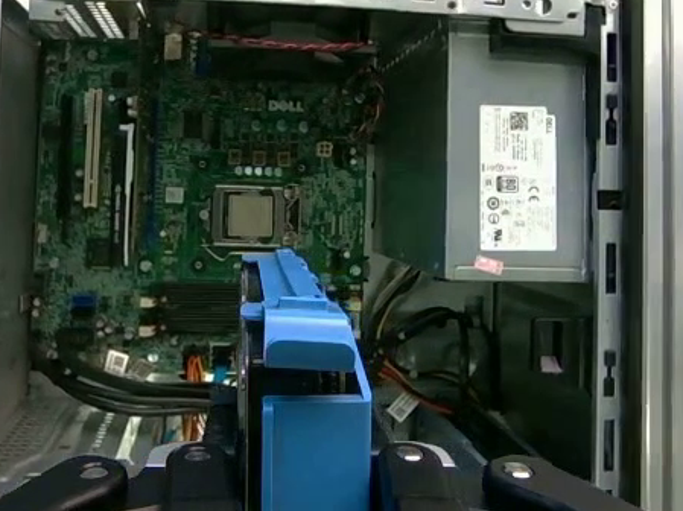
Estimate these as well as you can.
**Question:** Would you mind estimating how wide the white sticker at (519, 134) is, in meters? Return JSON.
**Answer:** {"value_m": 0.04}

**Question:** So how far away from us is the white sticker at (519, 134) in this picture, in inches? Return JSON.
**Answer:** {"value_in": 13}

